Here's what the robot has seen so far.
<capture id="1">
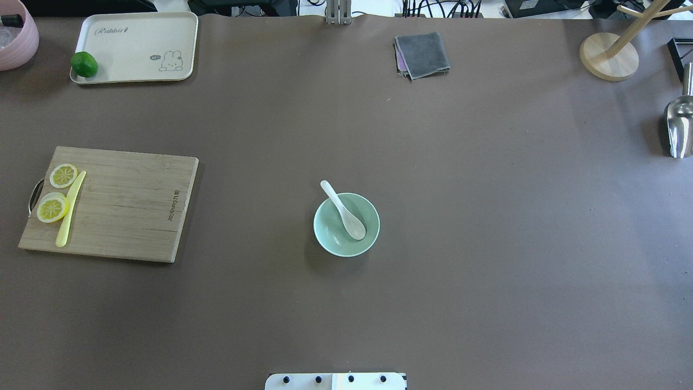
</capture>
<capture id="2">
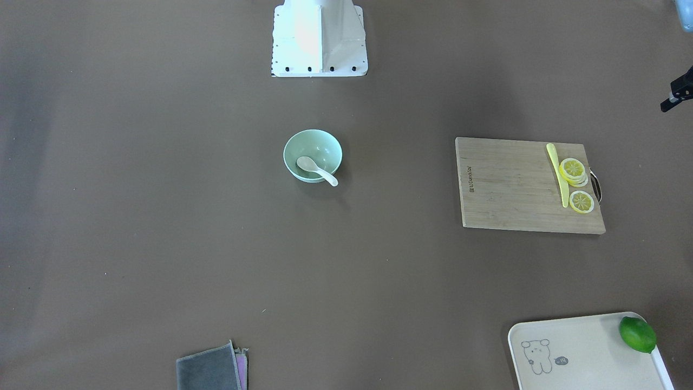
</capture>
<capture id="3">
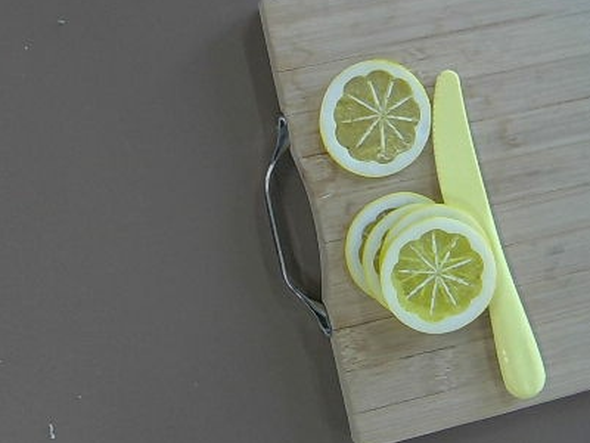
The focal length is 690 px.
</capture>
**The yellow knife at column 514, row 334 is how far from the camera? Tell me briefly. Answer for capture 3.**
I'd say 14.1 in.

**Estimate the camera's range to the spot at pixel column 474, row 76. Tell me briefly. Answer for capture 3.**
Looks like 14.1 in.

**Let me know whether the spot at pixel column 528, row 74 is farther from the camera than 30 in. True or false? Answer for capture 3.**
false

